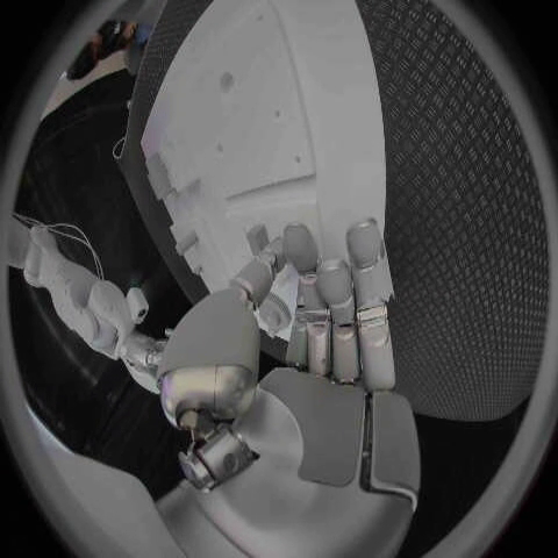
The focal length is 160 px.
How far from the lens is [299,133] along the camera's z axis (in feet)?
0.295

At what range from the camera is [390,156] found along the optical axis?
3.08 inches

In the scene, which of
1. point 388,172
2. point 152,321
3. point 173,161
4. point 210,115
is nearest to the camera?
point 388,172

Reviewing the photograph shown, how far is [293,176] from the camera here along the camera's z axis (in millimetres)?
109

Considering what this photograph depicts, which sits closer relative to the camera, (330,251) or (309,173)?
(309,173)

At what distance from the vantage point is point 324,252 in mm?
140

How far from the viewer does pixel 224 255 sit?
0.234 metres

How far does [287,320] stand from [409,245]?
0.171m

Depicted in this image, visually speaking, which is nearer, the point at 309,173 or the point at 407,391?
the point at 309,173

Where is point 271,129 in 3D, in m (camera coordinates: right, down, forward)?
(-0.007, -0.089, 0.097)

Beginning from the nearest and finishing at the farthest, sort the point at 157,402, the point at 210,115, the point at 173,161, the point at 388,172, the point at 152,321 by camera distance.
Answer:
the point at 388,172 < the point at 210,115 < the point at 173,161 < the point at 157,402 < the point at 152,321

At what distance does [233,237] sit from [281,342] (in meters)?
0.209

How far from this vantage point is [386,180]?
8.9 centimetres

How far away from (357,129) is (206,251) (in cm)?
24.3

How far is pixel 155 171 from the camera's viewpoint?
17.1cm

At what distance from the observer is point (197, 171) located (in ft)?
0.545

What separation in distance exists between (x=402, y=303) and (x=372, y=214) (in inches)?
3.23

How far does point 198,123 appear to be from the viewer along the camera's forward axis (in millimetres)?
124

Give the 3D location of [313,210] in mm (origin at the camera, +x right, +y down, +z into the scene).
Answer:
(25, -43, 118)

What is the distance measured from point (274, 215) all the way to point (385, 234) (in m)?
0.095

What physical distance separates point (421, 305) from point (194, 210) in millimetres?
310

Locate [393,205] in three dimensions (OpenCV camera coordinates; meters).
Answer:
(0.082, -0.043, 0.093)
